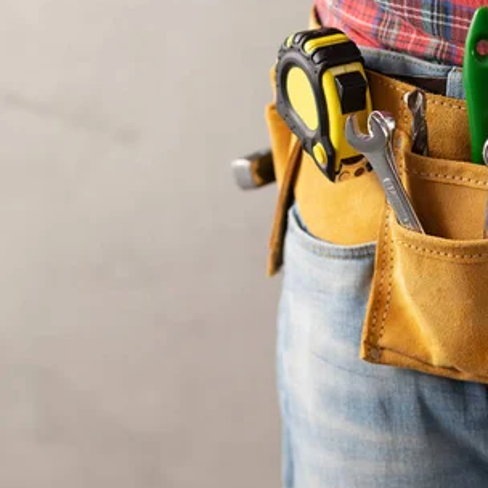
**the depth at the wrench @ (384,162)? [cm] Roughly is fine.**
about 95 centimetres

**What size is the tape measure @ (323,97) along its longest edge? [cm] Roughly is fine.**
about 9 centimetres

